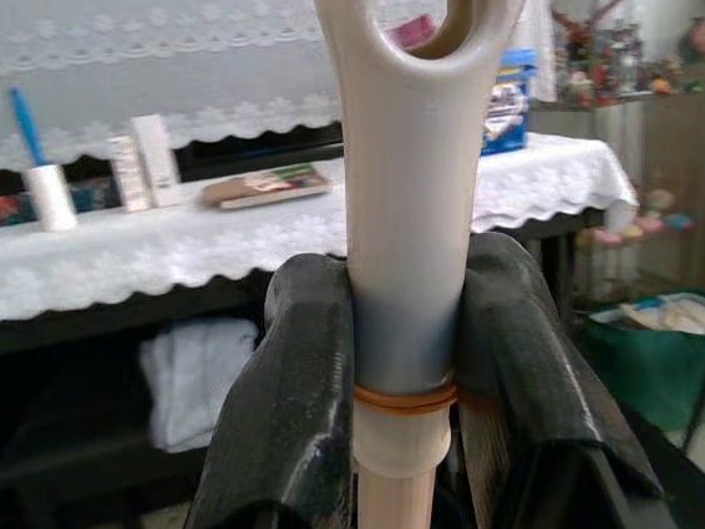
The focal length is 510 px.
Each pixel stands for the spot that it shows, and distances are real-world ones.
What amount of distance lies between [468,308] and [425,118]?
0.032m

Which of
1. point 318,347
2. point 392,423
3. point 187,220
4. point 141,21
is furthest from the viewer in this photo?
point 141,21

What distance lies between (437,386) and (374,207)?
36mm

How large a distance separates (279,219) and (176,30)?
427 millimetres

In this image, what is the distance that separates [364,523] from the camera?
12.1 centimetres

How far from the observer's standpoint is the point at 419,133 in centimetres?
6.8

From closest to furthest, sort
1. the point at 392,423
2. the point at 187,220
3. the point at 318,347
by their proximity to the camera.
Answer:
the point at 318,347 < the point at 392,423 < the point at 187,220

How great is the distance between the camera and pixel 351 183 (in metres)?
0.079

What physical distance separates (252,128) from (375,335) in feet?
3.102

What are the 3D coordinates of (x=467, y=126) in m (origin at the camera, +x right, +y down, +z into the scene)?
(0.016, -0.020, 0.070)

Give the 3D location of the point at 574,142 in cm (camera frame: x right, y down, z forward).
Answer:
(40.5, -22.3, 89.0)

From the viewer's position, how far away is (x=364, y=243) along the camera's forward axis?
0.080m

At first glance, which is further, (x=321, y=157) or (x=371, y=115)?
(x=321, y=157)

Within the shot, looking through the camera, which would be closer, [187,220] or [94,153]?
[187,220]

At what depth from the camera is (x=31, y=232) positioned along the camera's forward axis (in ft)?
2.510

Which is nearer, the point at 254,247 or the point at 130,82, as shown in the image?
the point at 254,247

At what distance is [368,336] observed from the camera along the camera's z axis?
86 millimetres

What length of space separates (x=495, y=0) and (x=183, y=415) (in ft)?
2.439

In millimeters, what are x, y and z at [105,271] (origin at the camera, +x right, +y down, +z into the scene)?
(-349, 10, 713)

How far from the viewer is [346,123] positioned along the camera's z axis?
0.074 metres

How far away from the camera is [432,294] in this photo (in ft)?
0.264

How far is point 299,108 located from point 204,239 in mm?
377

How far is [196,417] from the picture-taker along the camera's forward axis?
27.99 inches
